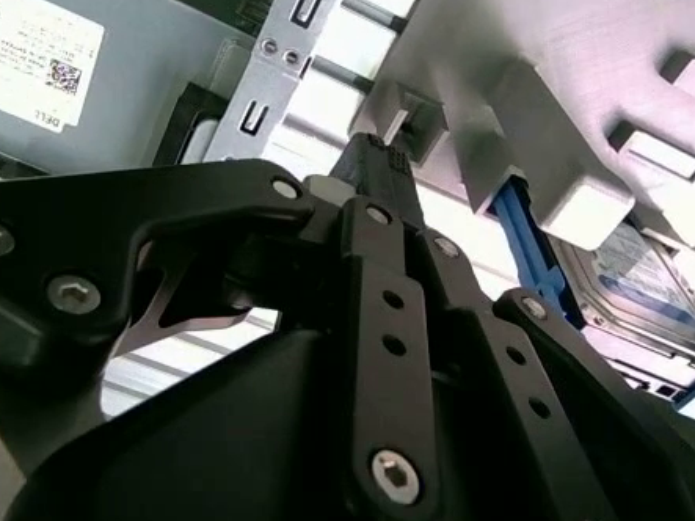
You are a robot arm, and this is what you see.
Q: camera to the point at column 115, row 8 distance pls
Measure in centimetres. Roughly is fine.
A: I'd estimate 18 cm.
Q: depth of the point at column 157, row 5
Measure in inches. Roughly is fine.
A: The point at column 157, row 5 sits about 7 in away.
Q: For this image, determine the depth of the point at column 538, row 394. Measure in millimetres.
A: Depth: 91 mm.
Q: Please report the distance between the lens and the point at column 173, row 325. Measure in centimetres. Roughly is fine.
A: 11 cm.
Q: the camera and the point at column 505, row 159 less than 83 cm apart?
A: yep
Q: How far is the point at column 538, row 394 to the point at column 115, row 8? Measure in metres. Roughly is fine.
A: 0.16 m
